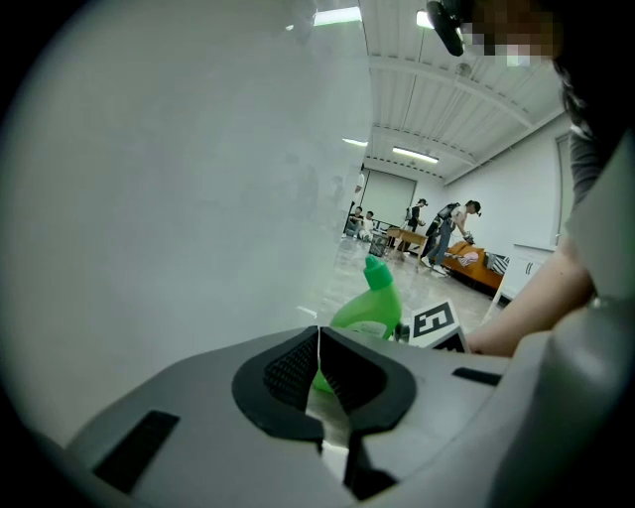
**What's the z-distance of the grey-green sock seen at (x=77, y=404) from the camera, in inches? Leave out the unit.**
not in view

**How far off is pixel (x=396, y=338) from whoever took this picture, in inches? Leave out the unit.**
7.5

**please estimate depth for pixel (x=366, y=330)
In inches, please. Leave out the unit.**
6.7

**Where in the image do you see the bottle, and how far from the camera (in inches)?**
(x=369, y=311), 6.8 in

